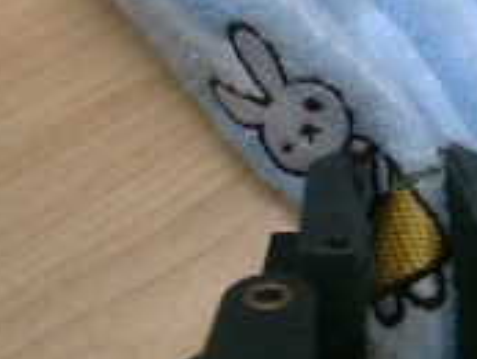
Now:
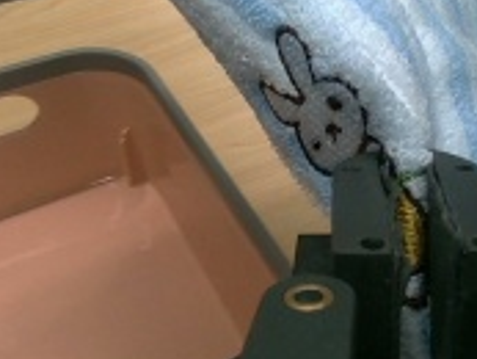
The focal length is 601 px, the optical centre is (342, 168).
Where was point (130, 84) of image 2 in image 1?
out of view
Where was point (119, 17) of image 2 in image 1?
out of view
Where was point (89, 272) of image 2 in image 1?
out of view
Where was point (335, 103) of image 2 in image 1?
moved
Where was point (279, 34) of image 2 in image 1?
moved
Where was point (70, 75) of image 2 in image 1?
out of view
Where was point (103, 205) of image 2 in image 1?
out of view
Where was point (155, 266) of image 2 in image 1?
out of view
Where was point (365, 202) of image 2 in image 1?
on the gripper
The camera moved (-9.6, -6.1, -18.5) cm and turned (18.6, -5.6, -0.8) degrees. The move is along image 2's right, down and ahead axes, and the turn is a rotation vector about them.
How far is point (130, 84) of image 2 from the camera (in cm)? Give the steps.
Match in image 1: out of view, so can't triangulate
Depth: about 30.7 cm
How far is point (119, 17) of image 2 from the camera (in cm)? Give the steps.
Match in image 1: out of view, so can't triangulate
Depth: about 48.1 cm
